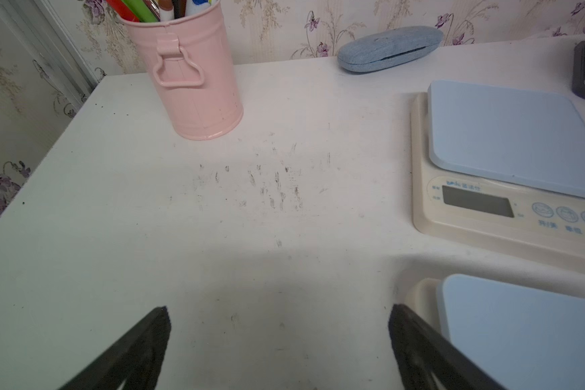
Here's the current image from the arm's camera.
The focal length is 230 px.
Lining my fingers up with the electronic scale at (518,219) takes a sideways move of 16.9 cm right.
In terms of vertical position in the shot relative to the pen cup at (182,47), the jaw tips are further down.
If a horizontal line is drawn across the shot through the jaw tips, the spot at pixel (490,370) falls below it.
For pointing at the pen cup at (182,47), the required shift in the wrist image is up.
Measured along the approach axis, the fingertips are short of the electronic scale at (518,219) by 7.2 cm.
